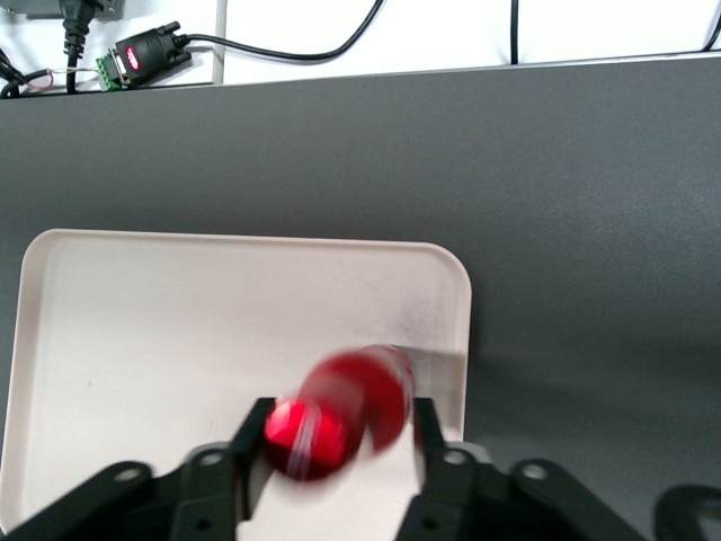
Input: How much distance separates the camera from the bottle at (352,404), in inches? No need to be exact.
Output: It's roughly 6 inches from the lens.
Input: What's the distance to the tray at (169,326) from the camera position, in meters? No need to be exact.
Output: The camera is 0.34 meters from the tray at (169,326).
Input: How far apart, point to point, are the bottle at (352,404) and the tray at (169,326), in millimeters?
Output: About 243 millimeters, straight-line.
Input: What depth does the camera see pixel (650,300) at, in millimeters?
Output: Its depth is about 269 millimeters.
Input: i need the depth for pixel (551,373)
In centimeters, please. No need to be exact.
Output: It's 28 centimeters away.
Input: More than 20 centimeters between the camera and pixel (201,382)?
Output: yes
